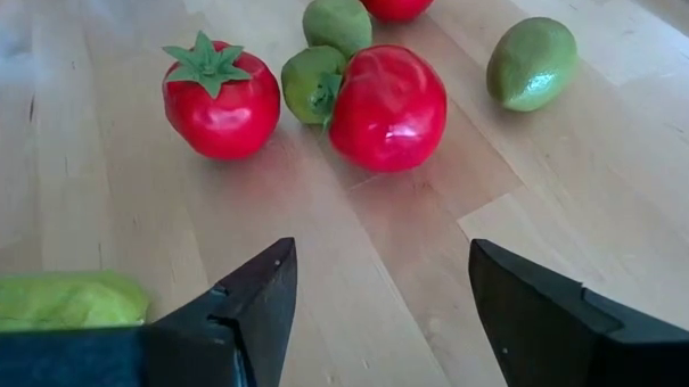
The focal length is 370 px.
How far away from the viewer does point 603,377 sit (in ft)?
0.196

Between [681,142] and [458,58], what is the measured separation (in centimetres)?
14.5

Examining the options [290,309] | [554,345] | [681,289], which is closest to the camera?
[554,345]

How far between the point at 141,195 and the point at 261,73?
0.115 metres

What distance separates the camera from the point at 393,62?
0.625ft

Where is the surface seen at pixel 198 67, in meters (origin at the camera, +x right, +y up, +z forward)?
(-0.081, 0.070, 0.208)

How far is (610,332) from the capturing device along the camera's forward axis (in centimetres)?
6.0

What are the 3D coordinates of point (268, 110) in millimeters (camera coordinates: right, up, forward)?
(-44, 48, 219)

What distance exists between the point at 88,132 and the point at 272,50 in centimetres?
15.3

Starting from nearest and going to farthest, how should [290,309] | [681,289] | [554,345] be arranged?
[554,345] → [290,309] → [681,289]

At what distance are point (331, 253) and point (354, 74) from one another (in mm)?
97

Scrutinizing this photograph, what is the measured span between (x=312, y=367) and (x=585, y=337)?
14.4 cm

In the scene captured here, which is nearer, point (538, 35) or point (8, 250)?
point (538, 35)

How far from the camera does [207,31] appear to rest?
1.067 ft

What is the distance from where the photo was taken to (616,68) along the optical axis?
0.805ft

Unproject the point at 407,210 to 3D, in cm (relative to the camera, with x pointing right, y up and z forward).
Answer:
(3.6, -1.0, 21.5)

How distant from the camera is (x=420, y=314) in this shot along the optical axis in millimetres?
186

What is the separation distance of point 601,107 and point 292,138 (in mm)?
200

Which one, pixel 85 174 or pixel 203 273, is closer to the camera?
pixel 203 273

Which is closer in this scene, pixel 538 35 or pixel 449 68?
pixel 538 35

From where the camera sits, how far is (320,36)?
0.257 m

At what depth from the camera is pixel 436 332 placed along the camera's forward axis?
0.180 m

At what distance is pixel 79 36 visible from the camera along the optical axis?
0.348 metres
